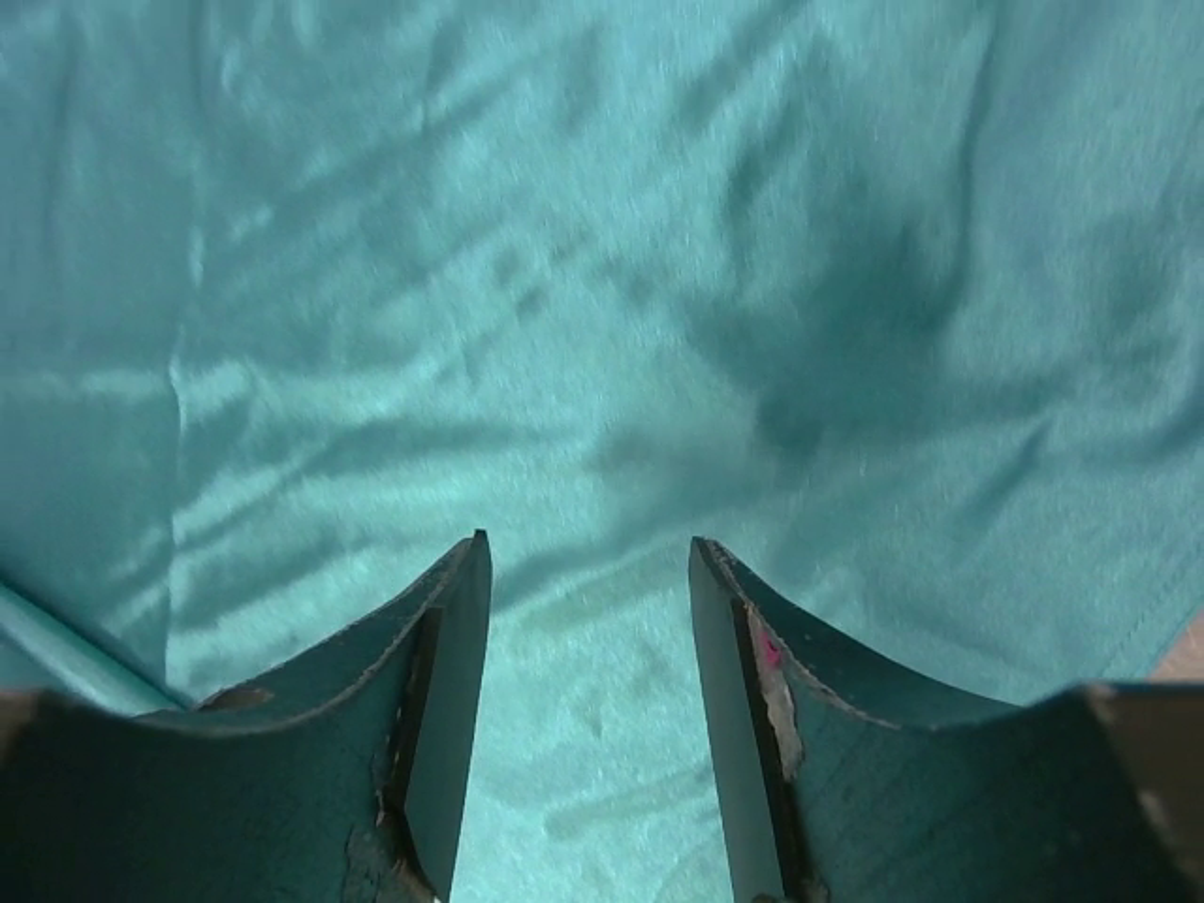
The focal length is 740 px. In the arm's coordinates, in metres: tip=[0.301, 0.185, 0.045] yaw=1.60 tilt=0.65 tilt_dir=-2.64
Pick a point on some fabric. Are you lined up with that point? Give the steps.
Fabric: pixel (821, 283)
Where the gripper would land if lowered straight down: (636, 500)
Offset right in the picture ≈ 0.040 m
Offset up in the picture ≈ 0.052 m
Picture right, in the arm's axes = (cos(yaw), sin(yaw)) = (cos(1.60), sin(1.60)) = (-0.029, 1.000)
Picture up, in the arm's axes = (-sin(yaw), cos(yaw)) = (-1.000, -0.029)
Move = offset right · picture right + offset up · picture up = 0.040 · (-0.029, 1.000) + 0.052 · (-1.000, -0.029) = (-0.053, 0.038) m
New position = tip + move = (0.301, 0.185) + (-0.053, 0.038) = (0.248, 0.223) m
Length of the move = √((-0.053)² + 0.038²) = 0.065 m
Lined up (within 0.02 m)? 0.065 ≥ 0.02, so no
